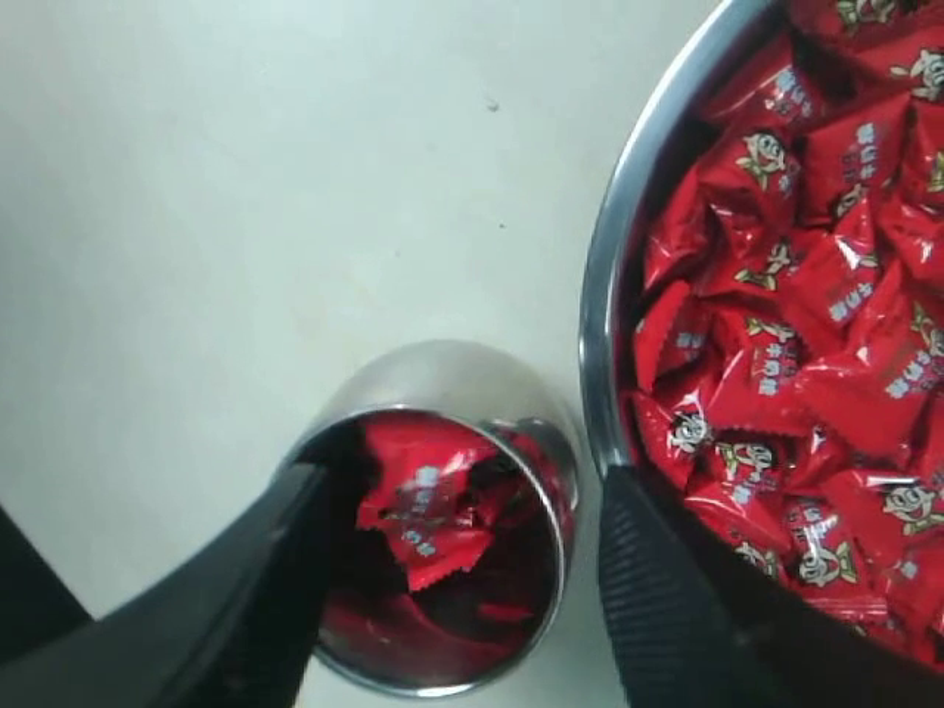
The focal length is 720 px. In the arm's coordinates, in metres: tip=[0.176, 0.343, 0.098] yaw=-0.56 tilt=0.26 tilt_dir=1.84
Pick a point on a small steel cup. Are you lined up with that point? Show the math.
Small steel cup: pixel (469, 384)
Spot straight below the gripper: (500, 435)
Gap right in the picture ~ -0.010 m
Gap up in the picture ~ 0.007 m
Picture right, in the arm's axes = (cos(yaw), sin(yaw)) = (cos(-0.56), sin(-0.56)) = (0.847, -0.531)
Picture up, in the arm's axes = (-sin(yaw), cos(yaw)) = (0.531, 0.847)
Move = gap right * picture right + gap up * picture up = -0.010 * (0.847, -0.531) + 0.007 * (0.531, 0.847) = (-0.005, 0.011) m
Target = tip + move = (0.176, 0.343) + (-0.005, 0.011) = (0.171, 0.354) m
Distance to move = sqrt((-0.005)**2 + 0.011**2) = 0.012 m
Lined up (within 0.02 m)? 0.012 < 0.02, so yes
